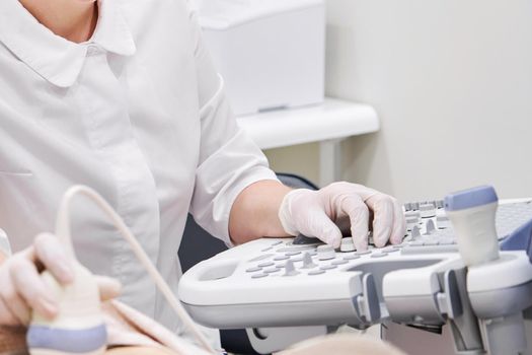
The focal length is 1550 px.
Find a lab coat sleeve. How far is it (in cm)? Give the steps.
Position in the image: (220, 150)
Edges: (194, 14), (230, 243)
Apparent size = sqrt((230 - 194)^2 + (243 - 14)^2) = 232 px
Physical size ≈ 35.5 cm
Depth = focal length * physical size / apparent size = 1550 * 35.5 / 232 = 237.2 cm
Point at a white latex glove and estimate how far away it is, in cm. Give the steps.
Position in the image: (344, 215)
Edges: (279, 209), (404, 221)
Apparent size = sqrt((404 - 279)^2 + (221 - 209)^2) = 126 px
Physical size ≈ 16.8 cm
Depth = focal length * physical size / apparent size = 1550 * 16.8 / 126 = 206.7 cm
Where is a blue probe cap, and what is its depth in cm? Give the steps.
Position in the image: (470, 198)
Edges: (445, 204), (496, 193)
Apparent size = sqrt((496 - 445)^2 + (204 - 193)^2) = 52 px
Physical size ≈ 5.7 cm
Depth = focal length * physical size / apparent size = 1550 * 5.7 / 52 = 169.9 cm
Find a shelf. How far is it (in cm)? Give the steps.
Position in the image: (310, 124)
Edges: (240, 126), (377, 117)
Apparent size = sqrt((377 - 240)^2 + (126 - 117)^2) = 137 px
Physical size ≈ 27.4 cm
Depth = focal length * physical size / apparent size = 1550 * 27.4 / 137 = 310.0 cm
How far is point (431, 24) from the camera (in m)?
2.98
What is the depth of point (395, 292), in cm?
172.1
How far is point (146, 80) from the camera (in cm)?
225.8
